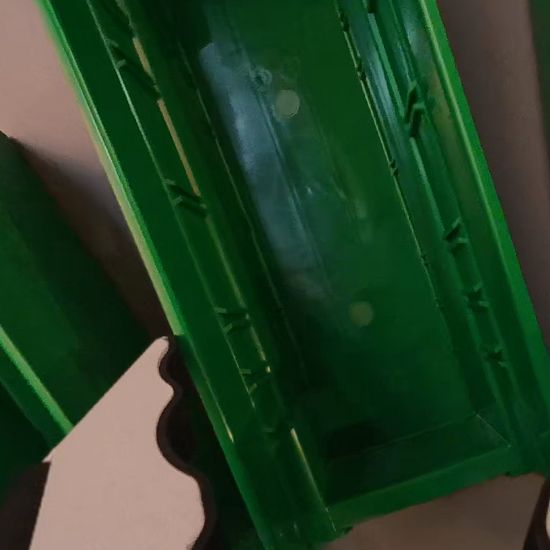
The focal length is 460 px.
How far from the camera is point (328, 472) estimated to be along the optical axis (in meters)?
0.19

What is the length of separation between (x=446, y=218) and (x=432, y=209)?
0.01 metres

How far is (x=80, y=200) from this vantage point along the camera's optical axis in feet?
0.89

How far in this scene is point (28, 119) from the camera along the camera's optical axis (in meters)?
0.28

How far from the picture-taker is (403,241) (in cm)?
21.6

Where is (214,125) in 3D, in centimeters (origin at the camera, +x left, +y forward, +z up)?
(2.2, 24.3, 6.6)

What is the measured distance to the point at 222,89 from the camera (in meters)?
0.24

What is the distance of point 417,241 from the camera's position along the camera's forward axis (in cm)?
21.3

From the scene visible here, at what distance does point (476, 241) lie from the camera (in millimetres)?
145

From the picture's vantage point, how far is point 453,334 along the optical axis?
0.650ft

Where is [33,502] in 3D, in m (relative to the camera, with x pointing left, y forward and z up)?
(0.038, 0.080, -0.038)

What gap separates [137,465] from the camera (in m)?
0.09

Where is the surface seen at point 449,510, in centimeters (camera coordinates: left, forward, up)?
(-9.6, 21.6, -12.8)
